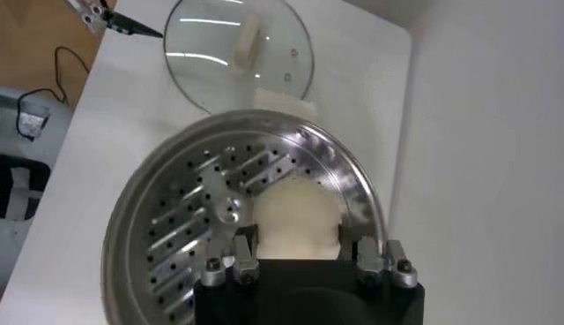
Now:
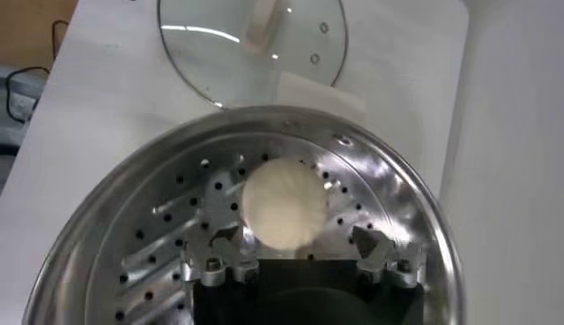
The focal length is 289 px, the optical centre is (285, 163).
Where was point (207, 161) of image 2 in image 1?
[208, 151]
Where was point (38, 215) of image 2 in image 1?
[72, 203]
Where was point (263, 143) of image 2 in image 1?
[247, 138]
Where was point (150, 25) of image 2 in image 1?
[157, 53]
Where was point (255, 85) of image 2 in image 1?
[241, 98]
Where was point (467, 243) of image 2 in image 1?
[414, 217]
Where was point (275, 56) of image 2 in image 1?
[257, 76]
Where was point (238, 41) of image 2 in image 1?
[226, 64]
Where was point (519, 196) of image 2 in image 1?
[446, 176]
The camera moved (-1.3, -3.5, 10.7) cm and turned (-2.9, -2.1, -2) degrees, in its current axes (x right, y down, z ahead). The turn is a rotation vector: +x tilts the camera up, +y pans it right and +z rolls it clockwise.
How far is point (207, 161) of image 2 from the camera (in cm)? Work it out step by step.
Same point in image 1: (208, 151)
Lens distortion: small
Without the rotation = (208, 151) rotated by (2.9, 2.1, 2) degrees = (220, 134)
Shift in y = 134 − 161 = -27 px
Pixels from centre = 134 − 163 = -29 px
Depth = (focal length × move down − pixels from centre × move ahead) ÷ shift = (289 × (-3.5) − (-29) × 10.7) ÷ (-27) = (-1011.5 − (-310.3)) ÷ (-27) = -701.2 ÷ (-27) = 26.0 cm
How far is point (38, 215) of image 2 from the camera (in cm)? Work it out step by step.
Same point in image 1: (72, 203)
Lens distortion: small
Without the rotation = (72, 203) rotated by (2.9, 2.1, 2) degrees = (88, 180)
Shift in x = 88 − 38 = 50 px
Pixels from centre = 88 − 285 = -197 px
Depth = (focal length × move right − pixels from centre × move ahead) ÷ shift = (289 × (-1.3) − (-197) × 10.7) ÷ 50 = (-375.7 − (-2107.9)) ÷ 50 = 1732.2 ÷ 50 = 34.6 cm
